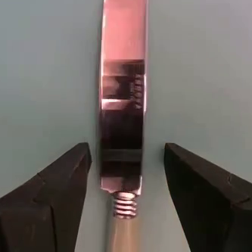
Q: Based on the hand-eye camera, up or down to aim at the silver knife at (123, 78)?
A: Up.
